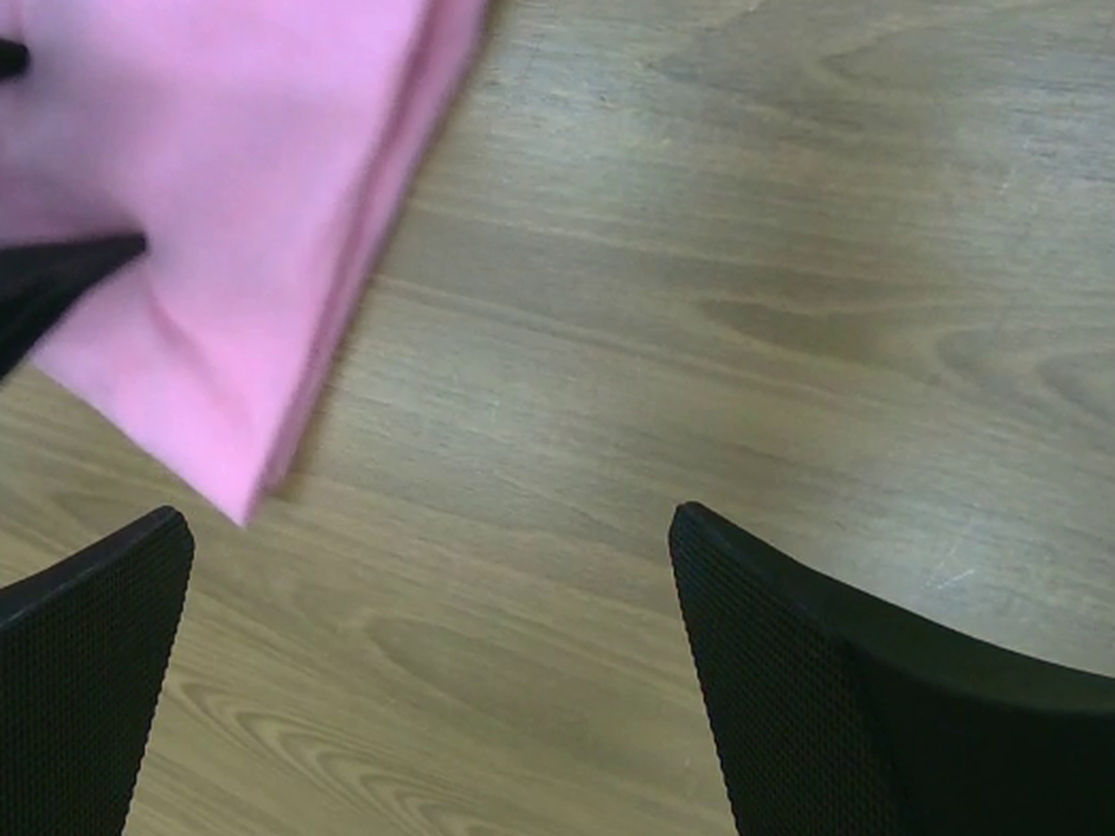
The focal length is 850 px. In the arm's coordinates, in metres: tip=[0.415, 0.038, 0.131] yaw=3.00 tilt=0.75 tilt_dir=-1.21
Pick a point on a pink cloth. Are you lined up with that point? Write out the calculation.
Pink cloth: at (250, 62)
Going straight down, the gripper lands at: (593, 398)
Offset right in the picture: about -0.106 m
Offset up in the picture: about 0.099 m
Picture right, in the arm's axes = (cos(yaw), sin(yaw)) = (cos(3.00), sin(3.00)) = (-0.990, 0.141)
Picture up, in the arm's axes = (-sin(yaw), cos(yaw)) = (-0.141, -0.990)
Move = offset right * picture right + offset up * picture up = -0.106 * (-0.990, 0.141) + 0.099 * (-0.141, -0.990) = (0.091, -0.113) m
New position = tip + move = (0.415, 0.038) + (0.091, -0.113) = (0.506, -0.075) m
Length of the move = sqrt(0.091^2 + (-0.113)^2) = 0.145 m
Lined up (within 0.02 m)? 0.145 >= 0.02, so no
